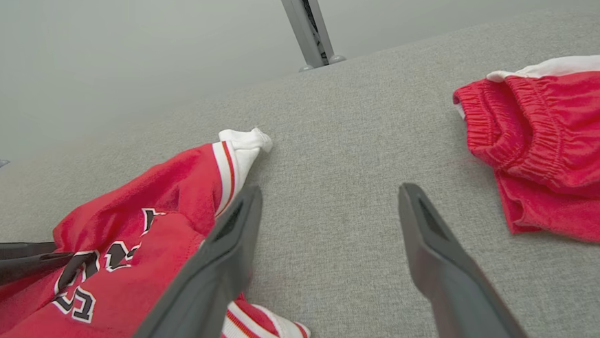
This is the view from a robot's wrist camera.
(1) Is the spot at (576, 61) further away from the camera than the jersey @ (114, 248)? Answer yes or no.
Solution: no
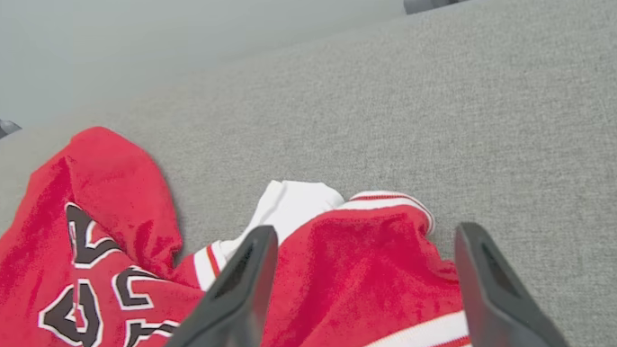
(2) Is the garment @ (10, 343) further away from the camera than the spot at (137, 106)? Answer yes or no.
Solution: no
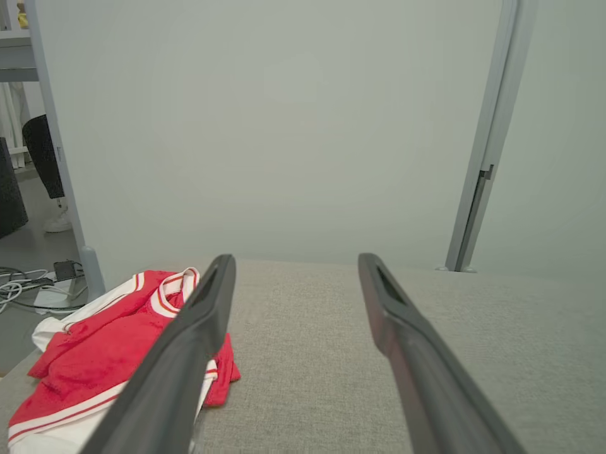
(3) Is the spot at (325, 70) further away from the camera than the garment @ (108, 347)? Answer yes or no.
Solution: yes
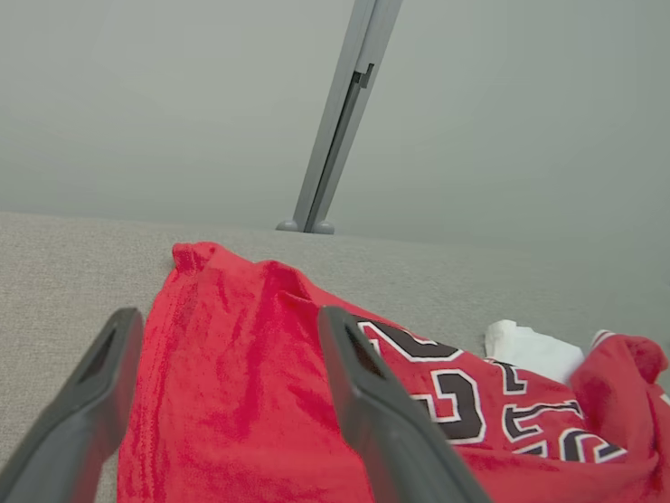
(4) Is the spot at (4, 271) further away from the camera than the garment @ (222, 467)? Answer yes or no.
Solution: yes
